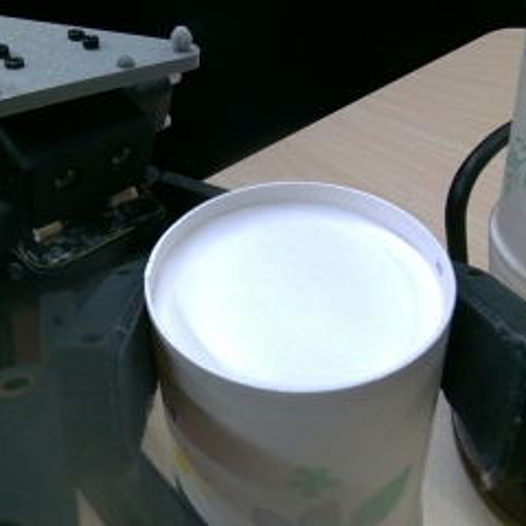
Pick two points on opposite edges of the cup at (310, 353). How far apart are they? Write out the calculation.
Real size ≈ 4.7 cm
Edges: (156, 353), (443, 353)
Size in pixels = 443 − 156 = 287 px
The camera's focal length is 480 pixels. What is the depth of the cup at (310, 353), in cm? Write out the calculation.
Depth = focal length × real size ÷ size in pixels = 480 × 4.7 ÷ 287 = 7.9 cm
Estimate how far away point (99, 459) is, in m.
0.07
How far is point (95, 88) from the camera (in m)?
0.13
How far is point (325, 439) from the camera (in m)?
0.07
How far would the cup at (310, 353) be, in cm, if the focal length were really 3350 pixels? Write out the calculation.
Depth = focal length × real size ÷ size in pixels = 3350 × 4.7 ÷ 287 = 54.9 cm
